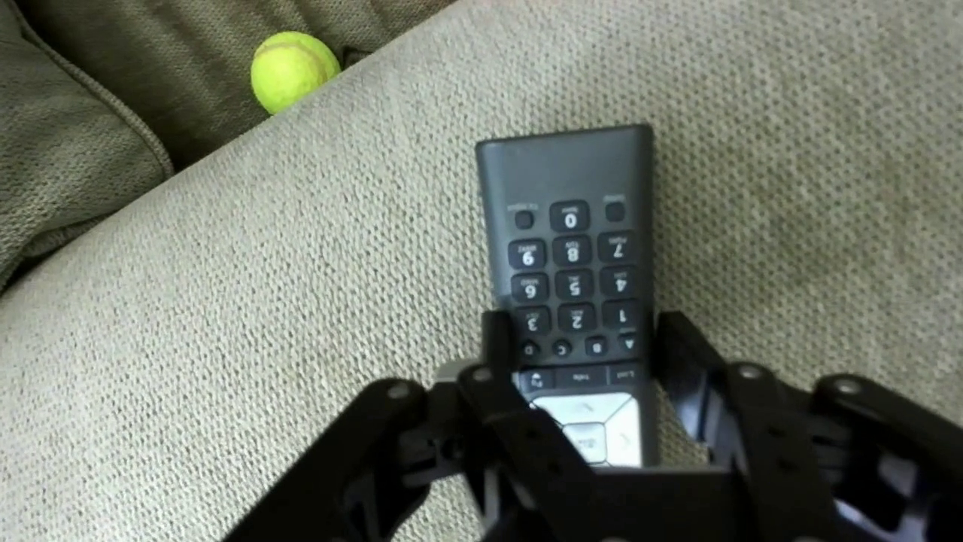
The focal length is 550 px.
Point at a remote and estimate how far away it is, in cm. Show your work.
Pixel: (571, 249)
Endpoints: (496, 302), (653, 295)
Apparent span = √((653 - 496)² + (302 - 295)²) = 157 px
Physical span ≈ 4.5 cm
Depth = focal length · physical span / apparent span = 550 · 4.5 / 157 = 15.8 cm
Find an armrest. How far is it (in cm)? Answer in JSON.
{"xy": [316, 263], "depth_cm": 19.9}
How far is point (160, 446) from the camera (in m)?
0.207
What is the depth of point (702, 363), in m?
0.135
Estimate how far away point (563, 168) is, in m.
0.149
